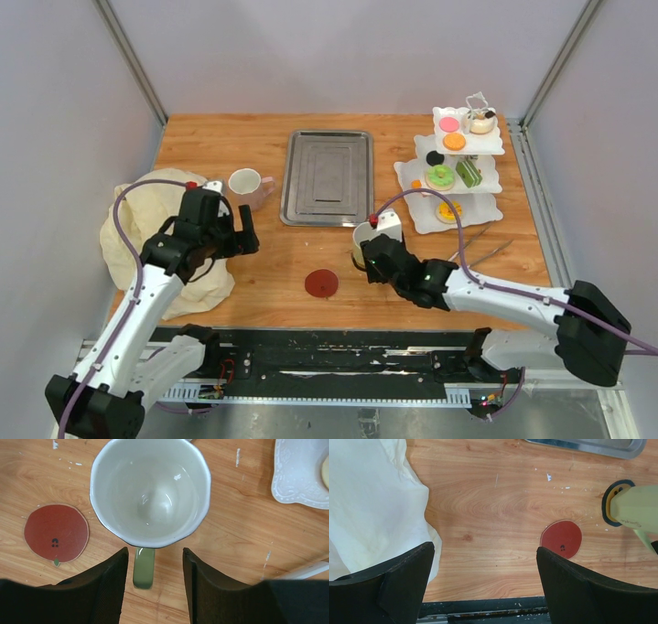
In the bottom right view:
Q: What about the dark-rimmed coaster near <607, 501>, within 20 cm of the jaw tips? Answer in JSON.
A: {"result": false}
